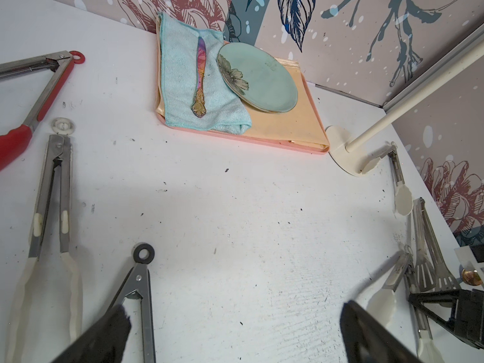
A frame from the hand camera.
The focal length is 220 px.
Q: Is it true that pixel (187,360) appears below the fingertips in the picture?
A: yes
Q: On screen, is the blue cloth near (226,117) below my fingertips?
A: no
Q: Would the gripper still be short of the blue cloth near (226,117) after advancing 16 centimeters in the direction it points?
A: yes
